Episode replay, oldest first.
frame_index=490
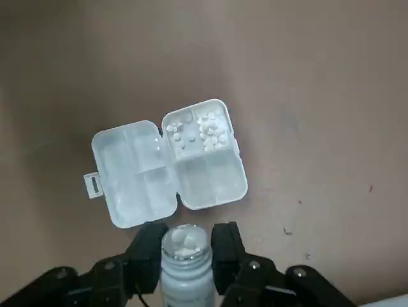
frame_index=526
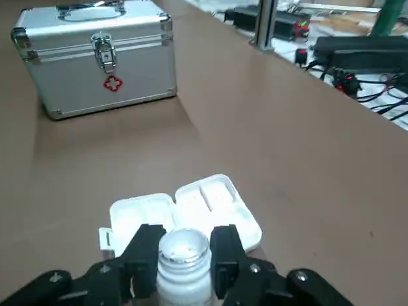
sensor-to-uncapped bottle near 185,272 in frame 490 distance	114 millimetres.
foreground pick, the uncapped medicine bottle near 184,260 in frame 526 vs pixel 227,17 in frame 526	The uncapped medicine bottle near 184,260 in frame 526.
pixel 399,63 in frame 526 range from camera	612 millimetres.
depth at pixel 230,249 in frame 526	118 millimetres.
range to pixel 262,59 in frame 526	695 millimetres.
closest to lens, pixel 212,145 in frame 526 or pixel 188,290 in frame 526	Pixel 188,290 in frame 526.
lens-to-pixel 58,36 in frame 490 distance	289 millimetres.
